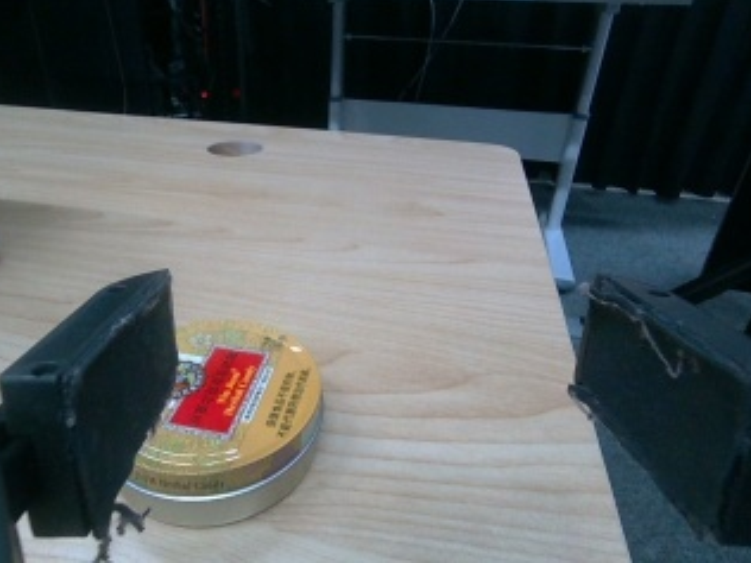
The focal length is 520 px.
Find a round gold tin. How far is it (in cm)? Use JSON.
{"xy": [222, 462], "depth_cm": 13.9}
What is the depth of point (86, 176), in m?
0.393
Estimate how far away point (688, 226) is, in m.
1.763
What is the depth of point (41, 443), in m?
0.063
